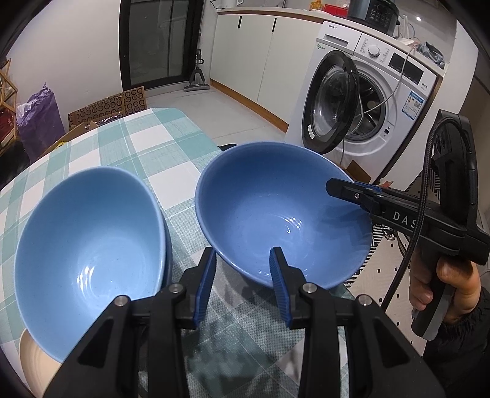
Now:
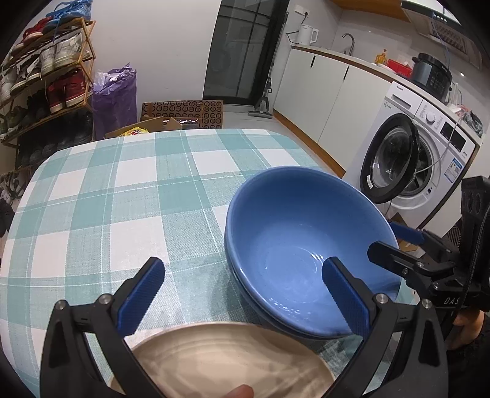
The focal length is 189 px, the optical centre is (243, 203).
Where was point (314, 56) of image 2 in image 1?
[241, 16]
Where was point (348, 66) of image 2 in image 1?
[276, 18]
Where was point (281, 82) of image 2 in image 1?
[212, 50]
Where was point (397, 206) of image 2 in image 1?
[352, 153]
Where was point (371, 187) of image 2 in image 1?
[313, 137]
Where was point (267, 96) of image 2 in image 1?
[200, 68]
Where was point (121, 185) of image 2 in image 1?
[22, 214]
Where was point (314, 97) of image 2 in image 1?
[246, 57]
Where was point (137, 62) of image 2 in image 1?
[53, 79]
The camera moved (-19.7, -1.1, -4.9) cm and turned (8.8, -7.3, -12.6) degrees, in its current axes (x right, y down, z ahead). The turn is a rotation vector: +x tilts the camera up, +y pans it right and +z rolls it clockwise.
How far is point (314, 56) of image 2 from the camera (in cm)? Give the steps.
In image 1: (241, 16)
Lens distortion: too large to triangulate
Depth ≈ 117.5 cm
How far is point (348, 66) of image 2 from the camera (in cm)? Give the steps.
In image 1: (276, 18)
Lens distortion: too large to triangulate
Depth ≈ 93.8 cm
